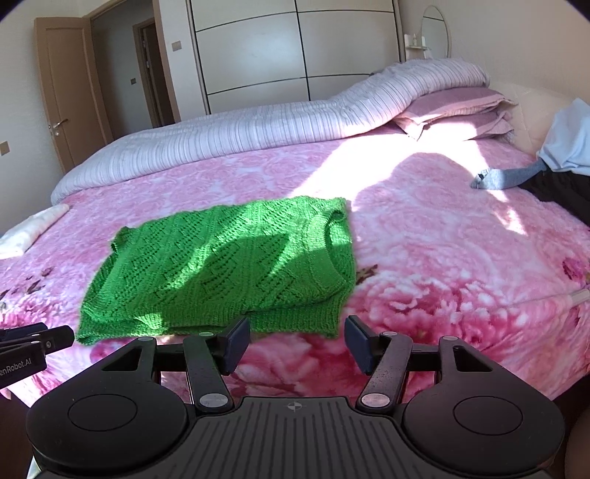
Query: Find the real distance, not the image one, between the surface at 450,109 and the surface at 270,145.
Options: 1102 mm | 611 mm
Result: 611 mm
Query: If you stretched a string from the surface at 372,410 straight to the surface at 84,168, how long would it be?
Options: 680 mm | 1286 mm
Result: 1286 mm
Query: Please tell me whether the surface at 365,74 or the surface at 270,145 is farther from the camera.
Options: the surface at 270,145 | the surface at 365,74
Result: the surface at 365,74
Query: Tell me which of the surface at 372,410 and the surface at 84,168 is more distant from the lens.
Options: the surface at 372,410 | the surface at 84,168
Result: the surface at 84,168
